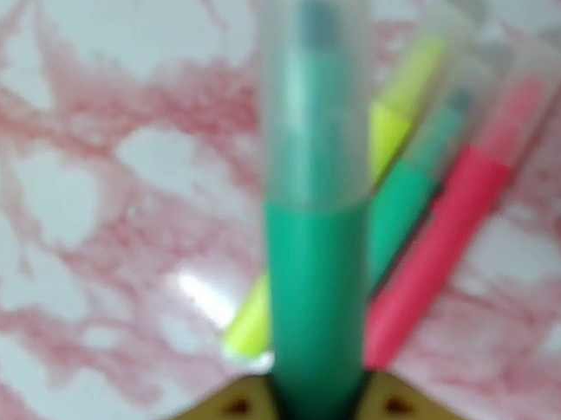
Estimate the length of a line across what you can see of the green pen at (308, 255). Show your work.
Real size ~ 1.3 cm
Endpoints: (267, 255), (365, 255)
Size in the image = 365 - 267 = 98 px
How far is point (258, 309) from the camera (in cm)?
17.5
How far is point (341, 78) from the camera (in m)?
0.070
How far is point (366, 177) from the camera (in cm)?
7.4
